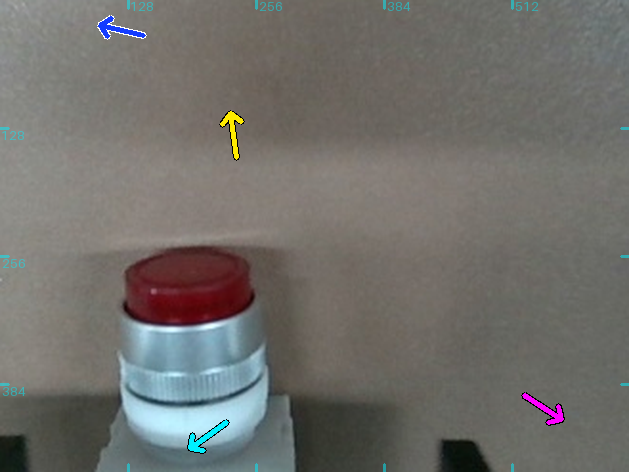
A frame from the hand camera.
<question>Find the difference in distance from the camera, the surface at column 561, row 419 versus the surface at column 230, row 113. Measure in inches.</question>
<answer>1.0</answer>
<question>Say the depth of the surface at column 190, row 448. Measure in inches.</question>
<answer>5.3</answer>
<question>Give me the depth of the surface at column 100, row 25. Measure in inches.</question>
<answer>5.3</answer>
